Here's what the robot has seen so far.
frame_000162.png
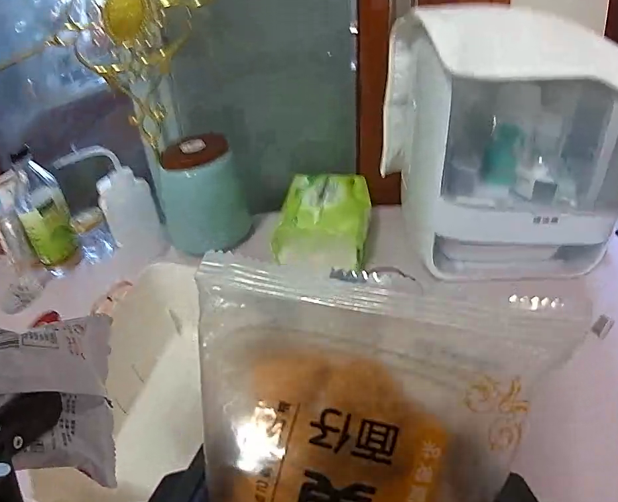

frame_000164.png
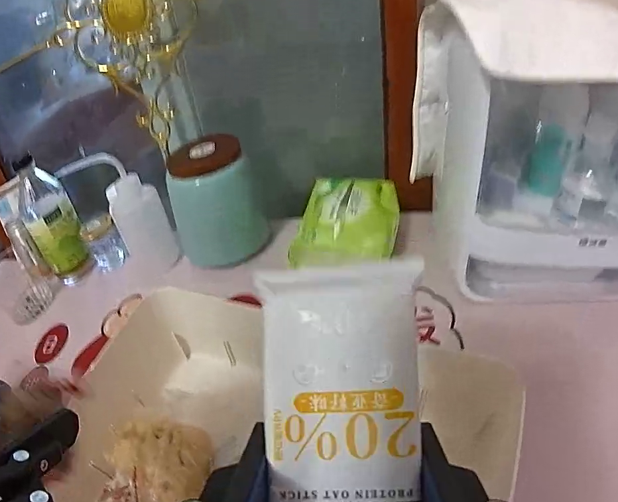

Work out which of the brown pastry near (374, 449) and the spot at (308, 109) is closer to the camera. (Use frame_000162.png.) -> The nearer one is the brown pastry near (374, 449).
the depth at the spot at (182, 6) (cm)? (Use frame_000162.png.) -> Roughly 44.1 cm.
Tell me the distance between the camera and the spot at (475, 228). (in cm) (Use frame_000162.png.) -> Around 38.3 cm.
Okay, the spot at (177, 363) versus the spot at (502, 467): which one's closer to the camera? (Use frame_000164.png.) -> The spot at (502, 467) is nearer the lens.
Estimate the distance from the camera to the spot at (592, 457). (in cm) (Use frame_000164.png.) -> Approximately 24.8 cm.
